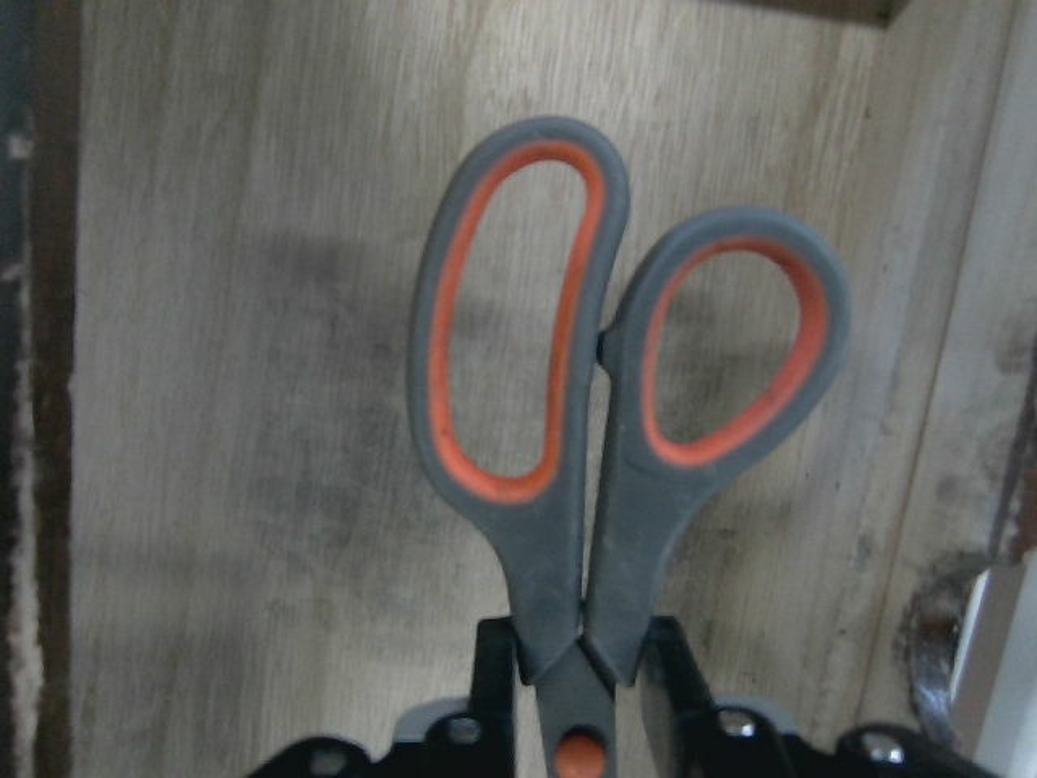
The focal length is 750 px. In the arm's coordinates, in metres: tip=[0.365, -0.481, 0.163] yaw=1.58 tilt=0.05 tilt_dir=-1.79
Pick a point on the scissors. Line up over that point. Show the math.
Scissors: at (580, 639)
Spot straight below the gripper: (577, 662)
Error right in the picture ≈ 0.000 m
Error up in the picture ≈ 0.013 m
Picture right, in the arm's axes = (cos(yaw), sin(yaw)) = (cos(1.58), sin(1.58)) = (-0.009, 1.000)
Picture up, in the arm's axes = (-sin(yaw), cos(yaw)) = (-1.000, -0.009)
Move = error right × picture right + error up × picture up = 0.000 × (-0.009, 1.000) + 0.013 × (-1.000, -0.009) = (-0.013, 0.000) m
New position = tip + move = (0.365, -0.481) + (-0.013, 0.000) = (0.352, -0.481) m
Length of the move = √((-0.013)² + 0.000²) = 0.013 m
Lined up before moving (within 0.02 m)? 0.013 < 0.02, so yes
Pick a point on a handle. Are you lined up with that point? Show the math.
Handle: at (527, 514)
Spot straight below the gripper: (577, 662)
Error right in the picture ≈ -0.009 m
Error up in the picture ≈ 0.038 m
Picture right, in the arm's axes = (cos(yaw), sin(yaw)) = (cos(1.58), sin(1.58)) = (-0.009, 1.000)
Picture up, in the arm's axes = (-sin(yaw), cos(yaw)) = (-1.000, -0.009)
Move = error right × picture right + error up × picture up = -0.009 × (-0.009, 1.000) + 0.038 × (-1.000, -0.009) = (-0.038, -0.009) m
New position = tip + move = (0.365, -0.481) + (-0.038, -0.009) = (0.327, -0.490) m
Length of the move = √((-0.038)² + (-0.009)²) = 0.039 m
Lined up (within 0.02 m)? 0.039 ≥ 0.02, so no
